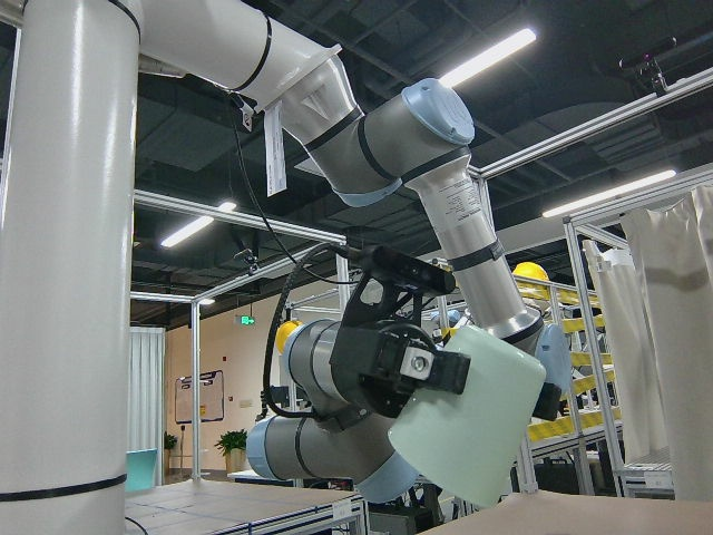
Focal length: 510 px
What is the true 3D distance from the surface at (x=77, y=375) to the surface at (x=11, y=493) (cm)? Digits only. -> 10.5
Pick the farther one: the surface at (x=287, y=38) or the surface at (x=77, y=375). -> surface at (x=287, y=38)
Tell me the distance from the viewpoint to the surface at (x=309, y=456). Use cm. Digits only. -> 54.9
